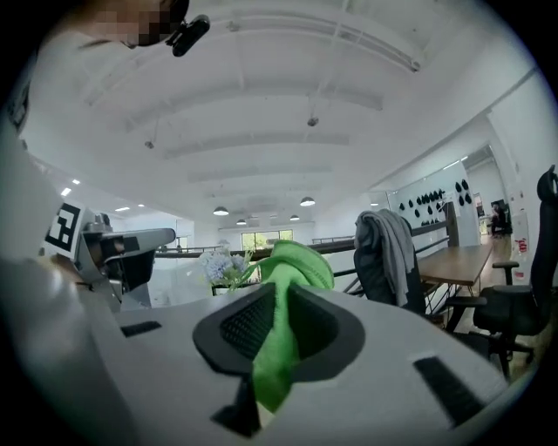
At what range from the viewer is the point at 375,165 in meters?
2.58

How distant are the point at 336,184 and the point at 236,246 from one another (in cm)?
590.4

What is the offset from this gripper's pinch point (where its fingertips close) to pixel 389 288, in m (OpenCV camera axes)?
(0.460, 0.241, 0.306)

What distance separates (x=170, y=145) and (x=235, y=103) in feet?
7.16

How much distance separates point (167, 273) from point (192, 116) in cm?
326.5

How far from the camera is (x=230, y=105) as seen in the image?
2001mm

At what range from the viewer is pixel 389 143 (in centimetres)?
200.9

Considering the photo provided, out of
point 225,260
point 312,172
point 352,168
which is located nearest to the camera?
point 225,260

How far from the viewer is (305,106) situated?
2.18m

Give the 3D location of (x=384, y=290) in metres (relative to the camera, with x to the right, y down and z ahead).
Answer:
(0.418, 0.291, 0.406)

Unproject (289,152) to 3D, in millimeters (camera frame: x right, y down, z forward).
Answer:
(279, -1987, 3649)

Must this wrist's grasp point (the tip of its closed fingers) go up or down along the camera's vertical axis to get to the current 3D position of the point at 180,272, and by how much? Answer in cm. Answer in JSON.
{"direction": "down", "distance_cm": 10.7}

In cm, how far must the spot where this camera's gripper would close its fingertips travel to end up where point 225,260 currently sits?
22.8

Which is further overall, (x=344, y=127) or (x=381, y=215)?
(x=344, y=127)

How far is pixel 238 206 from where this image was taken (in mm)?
6273

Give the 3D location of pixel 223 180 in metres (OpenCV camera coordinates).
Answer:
(-2.148, -1.429, 4.610)

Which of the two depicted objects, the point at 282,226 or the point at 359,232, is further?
the point at 282,226

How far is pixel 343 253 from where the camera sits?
251.9 cm

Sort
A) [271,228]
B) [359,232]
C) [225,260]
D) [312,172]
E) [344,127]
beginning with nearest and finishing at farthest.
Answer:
[225,260] → [359,232] → [344,127] → [312,172] → [271,228]

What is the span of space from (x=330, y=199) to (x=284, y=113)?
3922 millimetres

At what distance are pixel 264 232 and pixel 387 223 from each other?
6.89 meters

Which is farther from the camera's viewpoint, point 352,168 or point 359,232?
point 352,168

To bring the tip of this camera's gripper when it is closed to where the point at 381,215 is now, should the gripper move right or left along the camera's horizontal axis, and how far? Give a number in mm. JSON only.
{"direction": "right", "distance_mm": 444}

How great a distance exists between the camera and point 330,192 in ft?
17.04

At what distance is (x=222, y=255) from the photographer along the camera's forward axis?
0.30 meters

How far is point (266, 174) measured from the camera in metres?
4.63

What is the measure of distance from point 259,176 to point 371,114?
391.6cm
